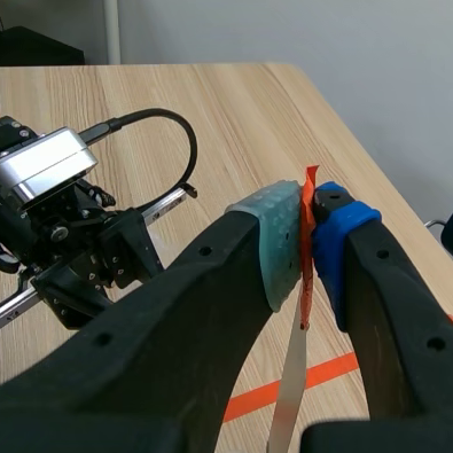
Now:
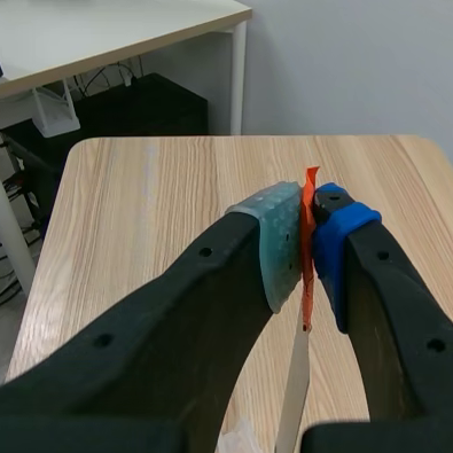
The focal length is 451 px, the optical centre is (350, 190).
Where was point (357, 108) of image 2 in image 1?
[232, 50]
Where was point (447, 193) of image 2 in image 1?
[309, 103]
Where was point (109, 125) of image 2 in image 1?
out of view
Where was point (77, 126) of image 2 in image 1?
out of view
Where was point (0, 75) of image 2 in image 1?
out of view
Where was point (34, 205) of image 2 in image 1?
out of view
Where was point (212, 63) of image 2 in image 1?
[84, 14]
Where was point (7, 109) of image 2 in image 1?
out of view
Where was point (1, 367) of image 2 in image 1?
out of view
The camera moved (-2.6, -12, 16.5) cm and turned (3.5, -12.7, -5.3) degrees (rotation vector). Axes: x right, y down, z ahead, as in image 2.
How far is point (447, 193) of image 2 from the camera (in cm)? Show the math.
In image 1: (309, 103)
Lens distortion: small
Corrected for the turn = (309, 103) rotated by (-3.5, 12.7, 5.3) degrees = (416, 132)
Disparity in y = 132 - 193 = -61 px
Pixels from centre = 132 - 190 = -58 px
Depth = (focal length · move down - pixels from centre · move ahead) / disparity = (451 · (-12) - (-58) · 16.5) / (-61) = (-5412 - (-957)) / (-61) = -4455 / (-61) = 73.0 cm
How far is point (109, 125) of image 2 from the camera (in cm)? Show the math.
In image 1: out of view, so can't triangulate
Depth ≈ 110.7 cm
